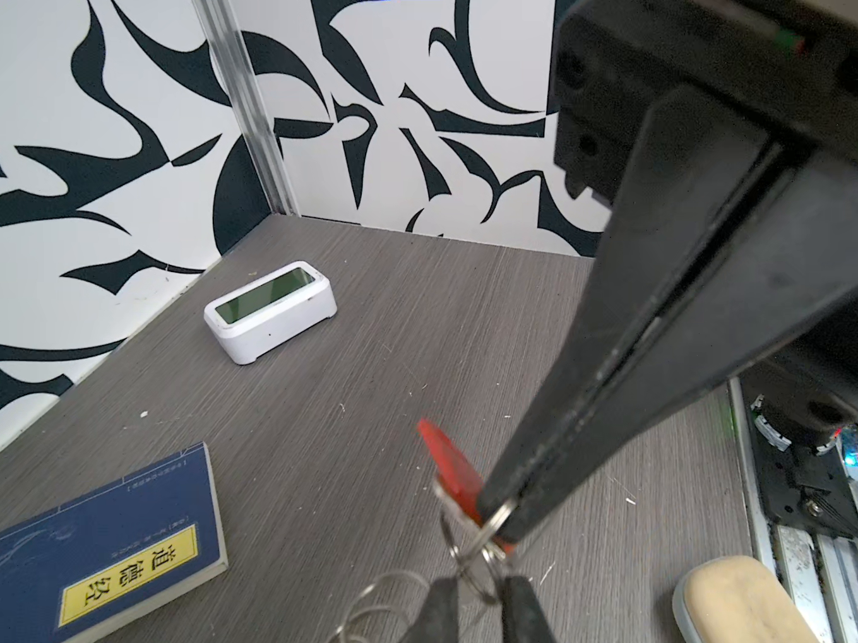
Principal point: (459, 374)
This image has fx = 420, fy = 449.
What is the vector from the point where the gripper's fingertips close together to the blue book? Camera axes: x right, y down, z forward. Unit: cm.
-30.3, 9.9, 24.0
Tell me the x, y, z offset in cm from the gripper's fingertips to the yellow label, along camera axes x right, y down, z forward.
-24.6, 9.3, 24.4
